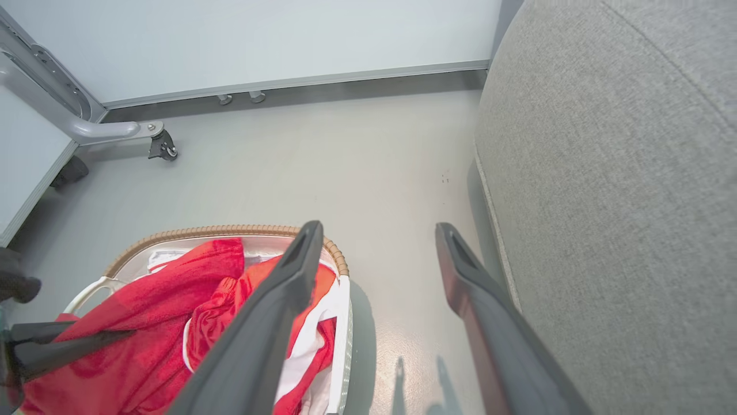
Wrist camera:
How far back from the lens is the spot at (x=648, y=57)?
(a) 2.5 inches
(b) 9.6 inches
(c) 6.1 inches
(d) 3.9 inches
c
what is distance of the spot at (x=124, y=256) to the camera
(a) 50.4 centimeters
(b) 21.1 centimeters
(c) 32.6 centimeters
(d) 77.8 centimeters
c
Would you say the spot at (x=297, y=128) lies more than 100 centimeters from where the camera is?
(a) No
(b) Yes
a
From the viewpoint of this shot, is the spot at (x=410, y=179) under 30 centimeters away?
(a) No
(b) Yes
a
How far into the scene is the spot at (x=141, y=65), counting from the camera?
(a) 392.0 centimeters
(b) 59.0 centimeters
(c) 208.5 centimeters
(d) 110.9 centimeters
b
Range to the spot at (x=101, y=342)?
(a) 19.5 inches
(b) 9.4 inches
b
